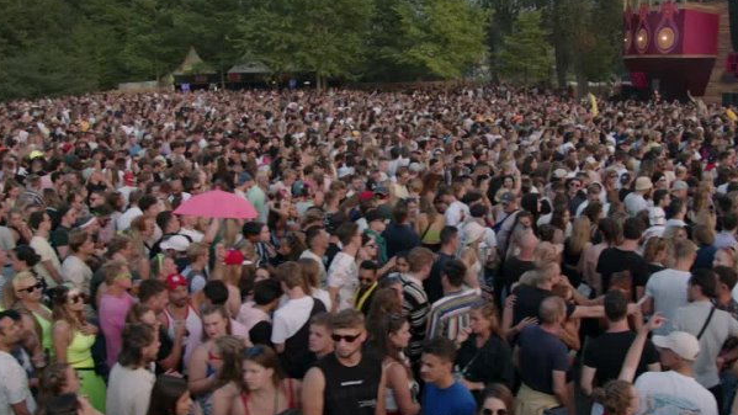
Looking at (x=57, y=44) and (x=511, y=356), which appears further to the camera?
(x=57, y=44)

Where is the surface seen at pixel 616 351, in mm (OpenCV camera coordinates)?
(1451, 845, 4821)

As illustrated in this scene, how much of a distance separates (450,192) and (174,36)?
4728 centimetres

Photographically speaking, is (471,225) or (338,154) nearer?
(471,225)

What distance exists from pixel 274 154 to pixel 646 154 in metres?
6.03

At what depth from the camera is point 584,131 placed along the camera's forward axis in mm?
15385

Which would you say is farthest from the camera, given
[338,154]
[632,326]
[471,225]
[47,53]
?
[47,53]

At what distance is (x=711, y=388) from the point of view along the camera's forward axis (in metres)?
5.42

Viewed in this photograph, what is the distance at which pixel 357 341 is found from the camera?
14.2ft

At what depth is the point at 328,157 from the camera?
42.7ft

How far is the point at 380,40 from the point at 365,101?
21.9 metres

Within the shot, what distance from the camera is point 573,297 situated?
20.6ft

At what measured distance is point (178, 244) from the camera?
7.29 m

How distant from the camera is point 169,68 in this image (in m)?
54.2

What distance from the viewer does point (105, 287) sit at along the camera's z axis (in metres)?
5.80

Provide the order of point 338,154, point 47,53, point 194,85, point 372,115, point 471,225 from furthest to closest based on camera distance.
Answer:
point 194,85 > point 47,53 > point 372,115 > point 338,154 > point 471,225

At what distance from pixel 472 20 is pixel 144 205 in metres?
41.9

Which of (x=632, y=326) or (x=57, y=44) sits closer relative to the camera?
(x=632, y=326)

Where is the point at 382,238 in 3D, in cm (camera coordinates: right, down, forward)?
(13, 29, 782)

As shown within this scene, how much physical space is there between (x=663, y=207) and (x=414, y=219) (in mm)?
2620

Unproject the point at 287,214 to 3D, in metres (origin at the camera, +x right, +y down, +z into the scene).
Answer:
(-0.90, 0.08, 9.28)

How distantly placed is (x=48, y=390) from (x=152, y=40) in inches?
2021

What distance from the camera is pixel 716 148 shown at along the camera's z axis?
13794 millimetres
